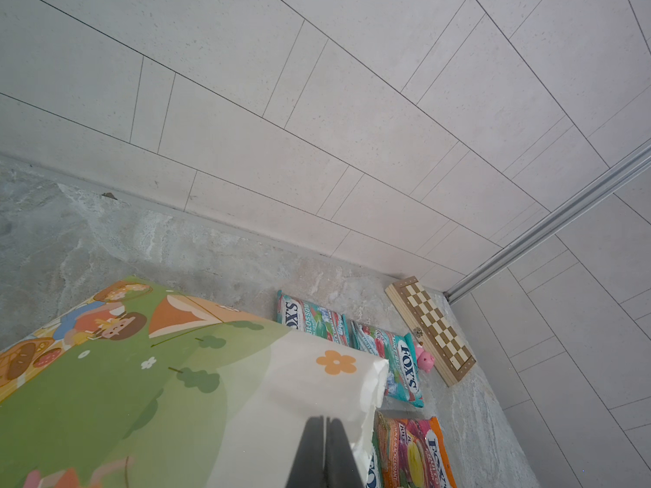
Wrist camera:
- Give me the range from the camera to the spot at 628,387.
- Around 59 cm.
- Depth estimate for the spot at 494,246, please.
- Depth: 81 cm.
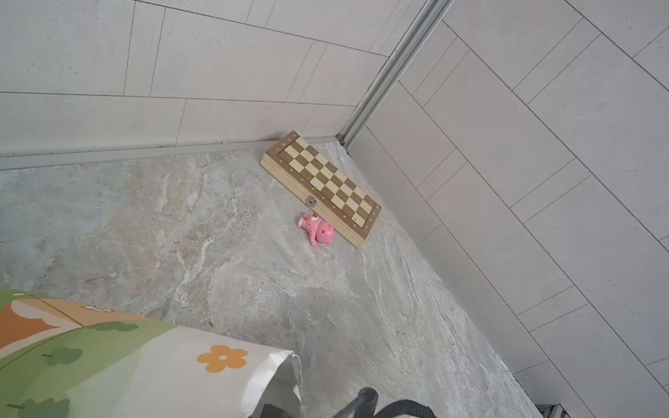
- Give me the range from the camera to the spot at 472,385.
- Around 62 cm.
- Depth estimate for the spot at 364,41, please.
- Depth: 74 cm.
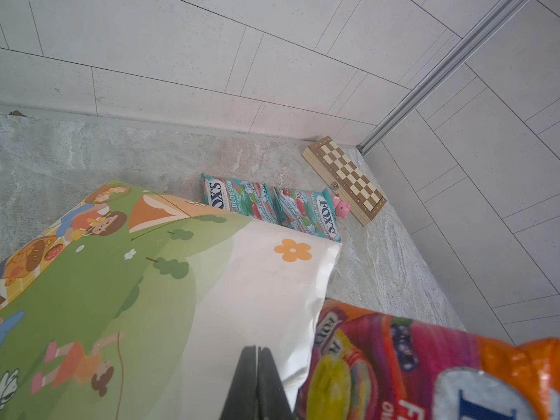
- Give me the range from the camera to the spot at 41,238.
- Around 21 cm.
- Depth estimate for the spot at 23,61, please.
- Depth: 31 cm.
